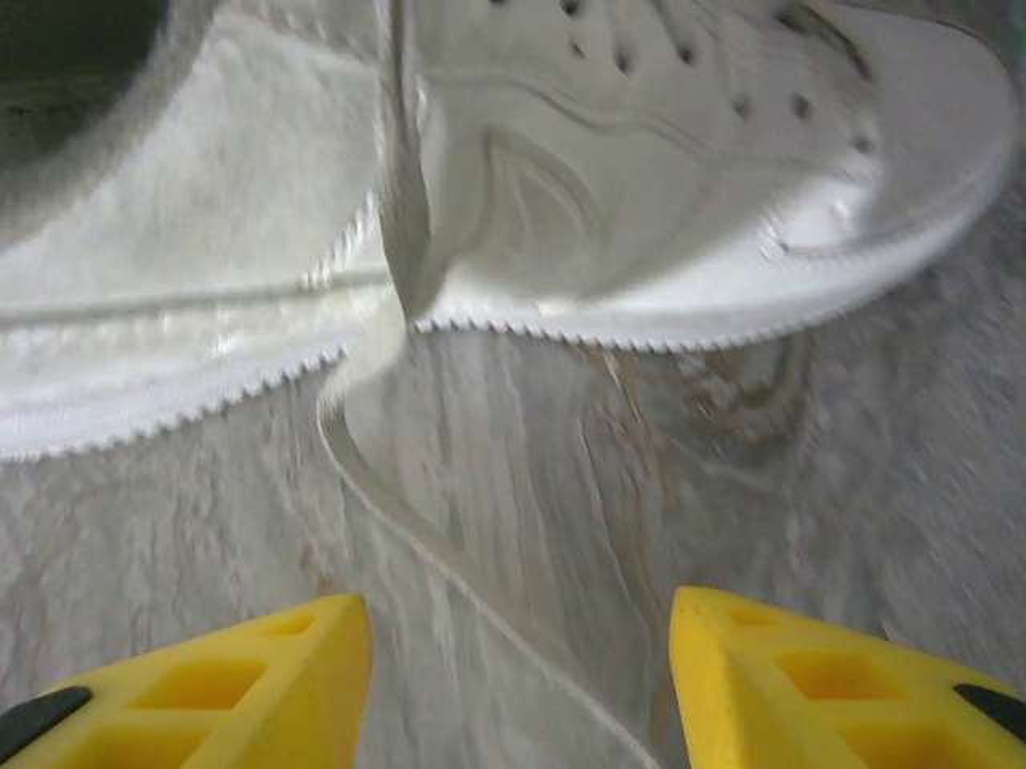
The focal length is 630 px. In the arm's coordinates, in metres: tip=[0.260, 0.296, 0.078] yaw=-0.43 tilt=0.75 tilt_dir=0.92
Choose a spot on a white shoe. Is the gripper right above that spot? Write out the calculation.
White shoe: pixel (696, 172)
Where the gripper would land: (472, 603)
Gap right in the picture ≈ 0.029 m
Gap up in the picture ≈ 0.073 m
Picture right, in the arm's axes = (cos(yaw), sin(yaw)) = (cos(-0.43), sin(-0.43)) = (0.909, -0.417)
Picture up, in the arm's axes = (-sin(yaw), cos(yaw)) = (0.417, 0.909)
Move = gap right · picture right + gap up · picture up = 0.029 · (0.909, -0.417) + 0.073 · (0.417, 0.909) = (0.057, 0.054) m
Goal = tip + move = (0.260, 0.296) + (0.057, 0.054) = (0.317, 0.350) m
Distance to move = √(0.057² + 0.054²) = 0.079 m
Lined up (within 0.02 m)? 0.079 ≥ 0.02, so no
